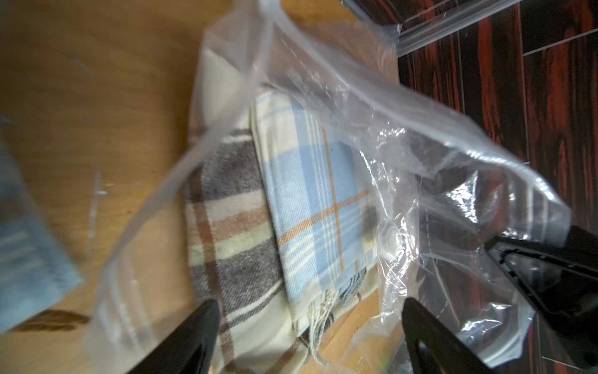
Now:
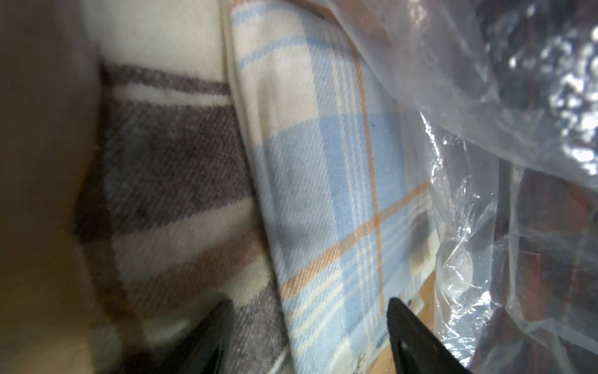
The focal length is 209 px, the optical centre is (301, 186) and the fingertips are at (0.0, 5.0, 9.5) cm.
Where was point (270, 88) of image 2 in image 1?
[273, 132]
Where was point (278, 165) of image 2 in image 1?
[277, 172]
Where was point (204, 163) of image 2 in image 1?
[240, 170]
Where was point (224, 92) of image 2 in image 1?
[249, 134]
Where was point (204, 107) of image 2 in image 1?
[239, 142]
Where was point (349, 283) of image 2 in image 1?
[318, 243]
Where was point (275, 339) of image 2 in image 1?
[274, 271]
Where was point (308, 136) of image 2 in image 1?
[293, 156]
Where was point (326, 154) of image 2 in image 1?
[303, 166]
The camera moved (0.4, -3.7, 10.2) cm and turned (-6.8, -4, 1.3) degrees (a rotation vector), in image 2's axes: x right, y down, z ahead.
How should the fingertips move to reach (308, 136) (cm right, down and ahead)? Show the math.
Match in image 1: (293, 156)
Lens distortion: small
Without the rotation = (293, 156) rotated by (6.8, 4, -1.3) degrees = (307, 130)
Shift in y = 130 - 136 = -6 px, too small to triangulate
Depth: about 10.6 cm
Right of the camera = (x - centre x) * depth / focal length = (308 - 301) * 10.6 / 209 = 0.4 cm
Down from the camera = (y - centre y) * depth / focal length = (136 - 186) * 10.6 / 209 = -2.5 cm
Offset = (right, down, depth) - fingertips = (0.4, -2.5, 10.6) - (0.0, 5.0, 9.5) = (0.4, -7.5, 1.1) cm
Is that point where the fingertips would close? no
